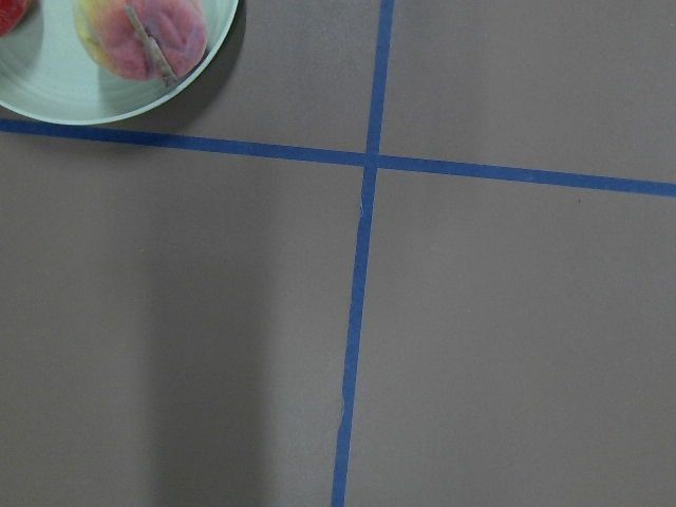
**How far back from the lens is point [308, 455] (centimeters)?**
38.3 centimeters.

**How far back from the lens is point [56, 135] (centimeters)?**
37.0 centimeters.

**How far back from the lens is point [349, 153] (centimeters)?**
37.8 centimeters.

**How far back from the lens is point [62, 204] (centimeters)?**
37.2 centimeters.

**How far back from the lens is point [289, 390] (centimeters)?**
38.2 centimeters.

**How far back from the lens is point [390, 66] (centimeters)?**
37.8 centimeters.

